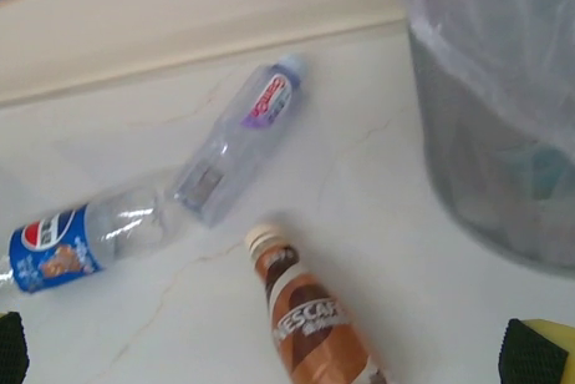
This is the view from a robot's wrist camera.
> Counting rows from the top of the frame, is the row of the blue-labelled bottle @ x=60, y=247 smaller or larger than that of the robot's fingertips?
smaller
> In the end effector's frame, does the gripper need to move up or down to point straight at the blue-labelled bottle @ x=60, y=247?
down
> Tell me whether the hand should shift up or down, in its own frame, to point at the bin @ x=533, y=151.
down
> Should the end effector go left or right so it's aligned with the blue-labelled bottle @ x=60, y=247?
left
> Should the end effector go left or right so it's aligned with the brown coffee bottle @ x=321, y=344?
right
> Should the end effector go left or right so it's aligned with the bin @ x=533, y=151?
right
